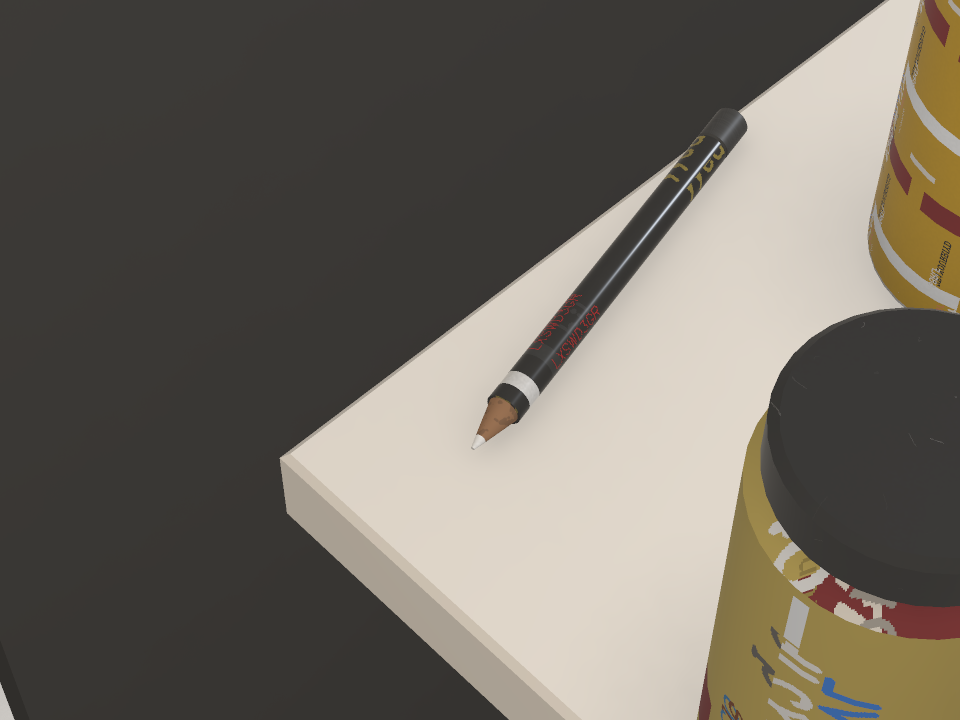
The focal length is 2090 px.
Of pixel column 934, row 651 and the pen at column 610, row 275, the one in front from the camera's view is pixel column 934, row 651.
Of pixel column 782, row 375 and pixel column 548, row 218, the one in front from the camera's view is pixel column 782, row 375.
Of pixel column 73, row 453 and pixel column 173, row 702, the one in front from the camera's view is pixel column 73, row 453.
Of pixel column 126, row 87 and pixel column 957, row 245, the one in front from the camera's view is pixel column 957, row 245.
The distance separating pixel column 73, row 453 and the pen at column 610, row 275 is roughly 37.3 cm.
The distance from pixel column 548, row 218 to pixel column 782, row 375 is 66.3 cm.
